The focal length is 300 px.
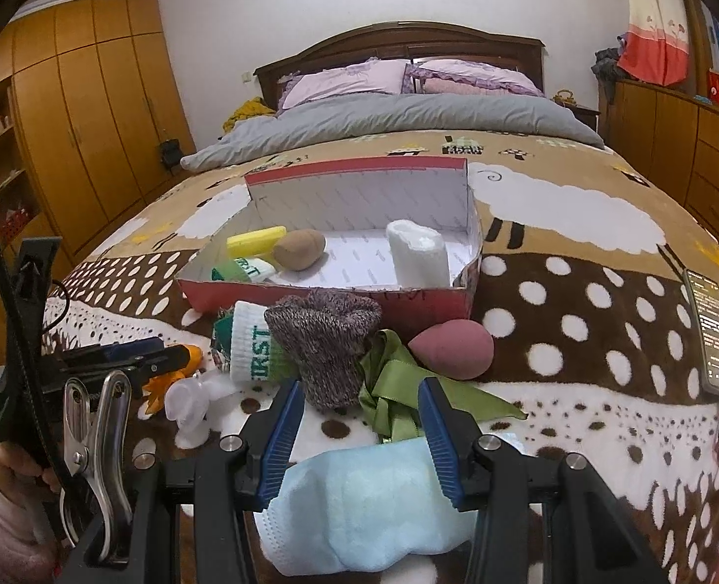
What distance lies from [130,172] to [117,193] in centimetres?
21.2

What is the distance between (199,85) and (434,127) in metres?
2.43

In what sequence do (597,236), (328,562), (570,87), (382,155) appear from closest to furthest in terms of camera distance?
(328,562) → (597,236) → (382,155) → (570,87)

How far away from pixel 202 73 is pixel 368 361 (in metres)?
3.00

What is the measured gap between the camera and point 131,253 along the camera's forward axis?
53.6cm

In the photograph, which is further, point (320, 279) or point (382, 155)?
point (382, 155)

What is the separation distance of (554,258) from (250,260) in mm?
309

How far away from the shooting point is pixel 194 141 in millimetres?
2388

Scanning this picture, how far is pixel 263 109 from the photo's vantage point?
193.7 cm

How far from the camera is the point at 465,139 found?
2.426 ft

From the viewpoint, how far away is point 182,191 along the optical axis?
0.96 m

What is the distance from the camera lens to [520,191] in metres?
0.40

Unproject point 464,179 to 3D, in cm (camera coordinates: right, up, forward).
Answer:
(10.4, 11.4, 27.8)

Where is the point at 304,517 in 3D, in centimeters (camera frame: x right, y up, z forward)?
(-2.4, -9.5, 10.1)

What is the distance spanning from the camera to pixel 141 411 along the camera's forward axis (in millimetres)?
194

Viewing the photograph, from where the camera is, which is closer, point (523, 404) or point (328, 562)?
point (328, 562)

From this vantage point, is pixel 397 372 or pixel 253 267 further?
pixel 253 267

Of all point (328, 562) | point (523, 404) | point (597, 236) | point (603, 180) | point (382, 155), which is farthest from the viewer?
point (382, 155)

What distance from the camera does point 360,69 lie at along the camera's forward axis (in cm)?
133.4

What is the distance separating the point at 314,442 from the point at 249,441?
10.2cm

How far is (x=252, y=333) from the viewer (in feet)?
0.62

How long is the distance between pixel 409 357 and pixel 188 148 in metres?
3.05

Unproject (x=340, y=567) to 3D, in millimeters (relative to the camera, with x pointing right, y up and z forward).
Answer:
(-9, -118, 90)
